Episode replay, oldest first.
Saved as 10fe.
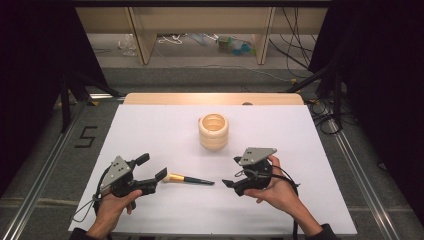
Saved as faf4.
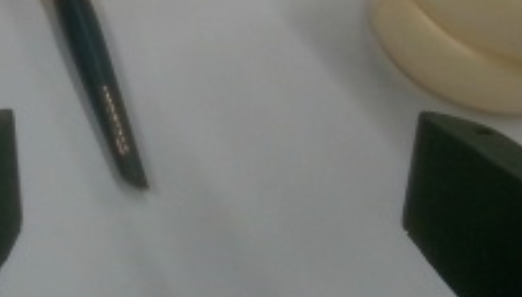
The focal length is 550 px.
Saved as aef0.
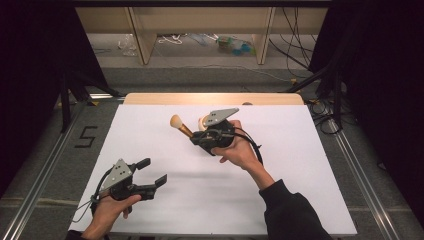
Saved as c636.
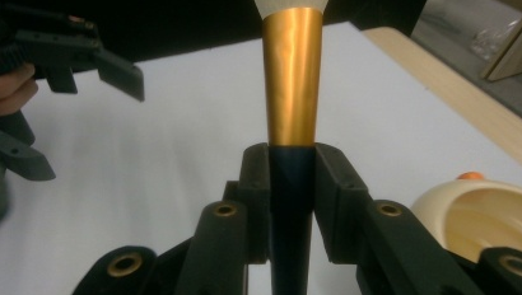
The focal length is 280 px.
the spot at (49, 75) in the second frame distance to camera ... 221 millimeters
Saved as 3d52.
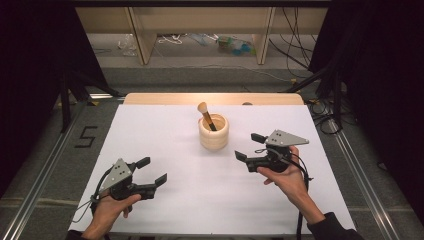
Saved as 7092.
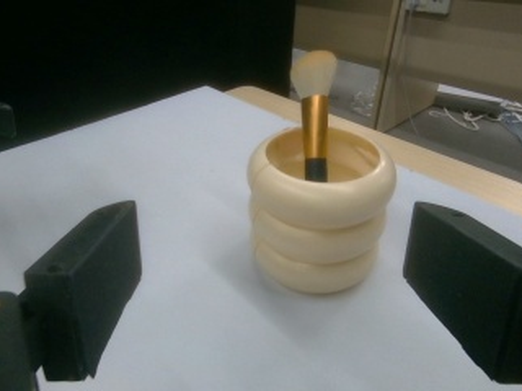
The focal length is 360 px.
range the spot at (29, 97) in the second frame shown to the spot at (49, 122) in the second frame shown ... 15 millimeters
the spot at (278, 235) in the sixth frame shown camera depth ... 244 millimeters
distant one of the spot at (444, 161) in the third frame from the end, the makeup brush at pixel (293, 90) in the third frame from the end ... the spot at (444, 161) in the third frame from the end
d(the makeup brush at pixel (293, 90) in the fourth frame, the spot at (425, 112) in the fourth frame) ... 317 millimeters
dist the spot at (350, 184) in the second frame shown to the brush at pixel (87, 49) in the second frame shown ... 118 millimeters
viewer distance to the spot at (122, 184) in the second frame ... 204 millimeters
